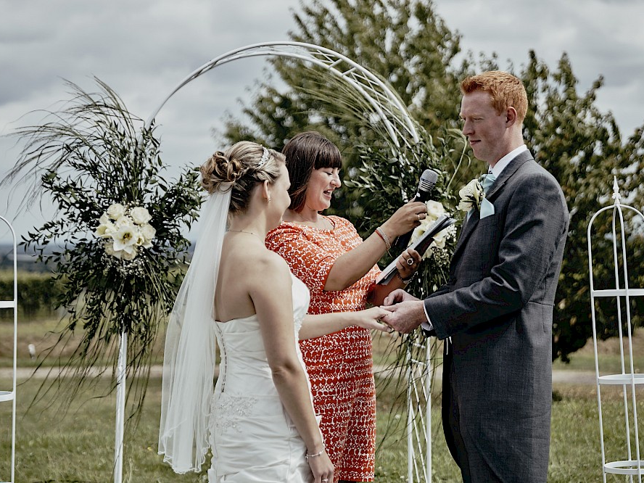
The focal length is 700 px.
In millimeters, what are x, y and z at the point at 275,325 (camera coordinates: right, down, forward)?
(-148, 272, 2251)

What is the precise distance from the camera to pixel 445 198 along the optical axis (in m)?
3.67

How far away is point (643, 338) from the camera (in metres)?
14.4

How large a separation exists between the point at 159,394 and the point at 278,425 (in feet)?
39.0

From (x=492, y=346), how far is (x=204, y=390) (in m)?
1.10

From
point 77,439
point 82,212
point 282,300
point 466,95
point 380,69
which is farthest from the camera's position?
point 380,69

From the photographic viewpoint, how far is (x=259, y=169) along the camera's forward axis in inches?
97.8

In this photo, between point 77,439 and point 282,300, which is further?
point 77,439

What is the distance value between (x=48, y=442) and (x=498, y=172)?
26.0 ft

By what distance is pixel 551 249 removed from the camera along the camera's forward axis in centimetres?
248

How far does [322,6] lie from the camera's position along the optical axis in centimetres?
1366

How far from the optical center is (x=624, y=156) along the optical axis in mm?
10882

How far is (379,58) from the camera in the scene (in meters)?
12.3

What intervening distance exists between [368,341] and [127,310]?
133 cm

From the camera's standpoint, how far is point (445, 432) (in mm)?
2760

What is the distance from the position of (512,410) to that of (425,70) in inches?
415

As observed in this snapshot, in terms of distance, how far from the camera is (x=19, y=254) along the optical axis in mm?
14794

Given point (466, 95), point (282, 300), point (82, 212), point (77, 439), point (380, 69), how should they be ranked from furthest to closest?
point (380, 69)
point (77, 439)
point (82, 212)
point (466, 95)
point (282, 300)

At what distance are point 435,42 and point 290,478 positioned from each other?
11.5 m

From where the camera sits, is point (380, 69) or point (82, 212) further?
point (380, 69)

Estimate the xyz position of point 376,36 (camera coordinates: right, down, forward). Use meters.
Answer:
(1.01, -3.77, 12.89)

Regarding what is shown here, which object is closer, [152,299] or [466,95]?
[466,95]

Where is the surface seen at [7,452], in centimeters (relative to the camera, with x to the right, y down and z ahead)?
(-398, 267, 878)
